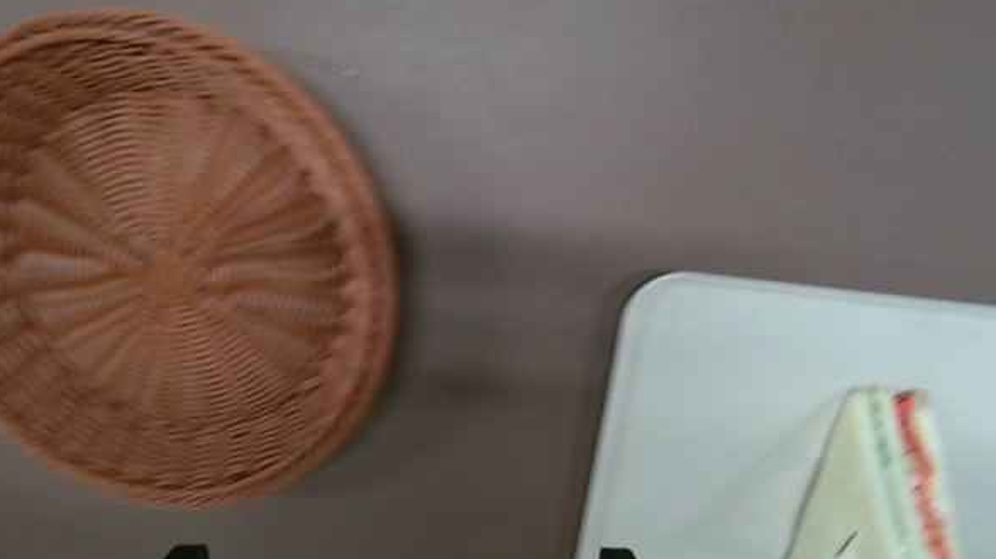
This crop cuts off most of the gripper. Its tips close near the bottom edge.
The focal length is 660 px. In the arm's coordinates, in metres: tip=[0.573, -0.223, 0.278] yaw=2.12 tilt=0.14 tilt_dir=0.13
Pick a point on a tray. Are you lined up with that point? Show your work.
Tray: pixel (708, 437)
Spot straight below the gripper: (461, 301)
Error right in the picture: about 0.169 m
Error up in the picture: about -0.096 m
Picture right, in the arm's axes = (cos(yaw), sin(yaw)) = (cos(2.12), sin(2.12)) = (-0.522, 0.853)
Picture up, in the arm's axes = (-sin(yaw), cos(yaw)) = (-0.853, -0.522)
Move = error right * picture right + error up * picture up = 0.169 * (-0.522, 0.853) + (-0.096) * (-0.853, -0.522) = (-0.006, 0.194) m
Goal = tip + move = (0.573, -0.223) + (-0.006, 0.194) = (0.567, -0.029) m
Distance to move = sqrt((-0.006)^2 + 0.194^2) = 0.194 m
Lined up (within 0.02 m)? 0.194 >= 0.02, so no
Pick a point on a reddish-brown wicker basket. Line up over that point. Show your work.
Reddish-brown wicker basket: pixel (149, 251)
Spot straight below the gripper: (461, 301)
Error right in the picture: about -0.198 m
Error up in the picture: about 0.037 m
Picture right, in the arm's axes = (cos(yaw), sin(yaw)) = (cos(2.12), sin(2.12)) = (-0.522, 0.853)
Picture up, in the arm's axes = (-sin(yaw), cos(yaw)) = (-0.853, -0.522)
Move = error right * picture right + error up * picture up = -0.198 * (-0.522, 0.853) + 0.037 * (-0.853, -0.522) = (0.072, -0.188) m
Goal = tip + move = (0.573, -0.223) + (0.072, -0.188) = (0.645, -0.411) m
Distance to move = sqrt(0.072^2 + (-0.188)^2) = 0.201 m
Lined up to begin with (within 0.02 m)? 0.201 >= 0.02, so no
